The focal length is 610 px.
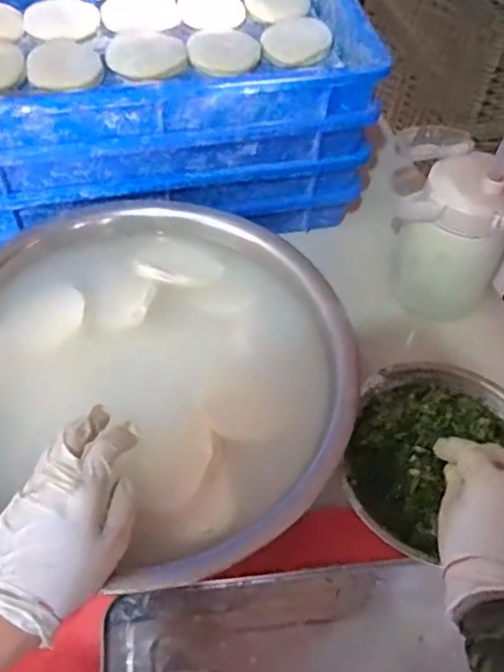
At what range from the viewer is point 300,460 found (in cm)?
53.5

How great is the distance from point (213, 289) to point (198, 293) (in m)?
0.02

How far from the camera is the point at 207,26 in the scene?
2.474 ft

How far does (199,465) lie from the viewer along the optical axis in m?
0.50

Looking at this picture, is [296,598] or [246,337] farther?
[246,337]

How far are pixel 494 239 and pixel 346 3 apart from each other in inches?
11.90

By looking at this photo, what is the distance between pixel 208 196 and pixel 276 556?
1.279 feet

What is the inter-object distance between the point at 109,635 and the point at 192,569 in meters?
0.11

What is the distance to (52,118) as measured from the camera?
1.848ft

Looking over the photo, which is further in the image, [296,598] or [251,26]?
[251,26]

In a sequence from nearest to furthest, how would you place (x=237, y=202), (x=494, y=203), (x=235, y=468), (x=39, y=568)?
(x=39, y=568)
(x=235, y=468)
(x=494, y=203)
(x=237, y=202)

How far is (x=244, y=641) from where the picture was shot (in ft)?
1.66

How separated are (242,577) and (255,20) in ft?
2.10

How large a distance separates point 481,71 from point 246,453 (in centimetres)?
85.7

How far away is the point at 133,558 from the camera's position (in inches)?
17.43

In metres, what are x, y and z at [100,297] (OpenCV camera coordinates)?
(-0.149, -0.038, 0.595)

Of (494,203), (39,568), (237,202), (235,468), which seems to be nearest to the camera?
(39,568)

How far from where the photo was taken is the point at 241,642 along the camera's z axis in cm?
50.5

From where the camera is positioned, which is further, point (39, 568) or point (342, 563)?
point (342, 563)

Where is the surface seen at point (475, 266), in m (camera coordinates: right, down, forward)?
(0.240, -0.075, 0.661)

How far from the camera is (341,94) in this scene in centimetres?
60.9

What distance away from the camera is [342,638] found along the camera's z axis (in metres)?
0.51

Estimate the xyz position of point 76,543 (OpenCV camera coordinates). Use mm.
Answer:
(-117, 138, 407)
